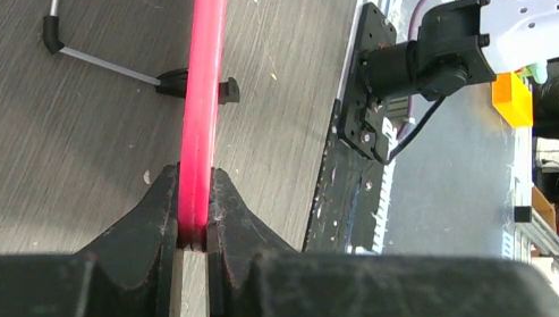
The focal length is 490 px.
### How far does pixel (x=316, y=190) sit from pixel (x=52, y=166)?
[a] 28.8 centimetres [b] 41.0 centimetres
a

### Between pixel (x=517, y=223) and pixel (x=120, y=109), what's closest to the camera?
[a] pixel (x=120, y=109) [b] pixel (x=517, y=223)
a

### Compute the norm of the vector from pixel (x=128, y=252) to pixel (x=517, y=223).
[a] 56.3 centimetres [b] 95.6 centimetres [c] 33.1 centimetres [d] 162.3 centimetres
b

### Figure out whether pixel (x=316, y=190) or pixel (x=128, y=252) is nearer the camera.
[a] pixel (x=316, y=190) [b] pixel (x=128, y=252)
b

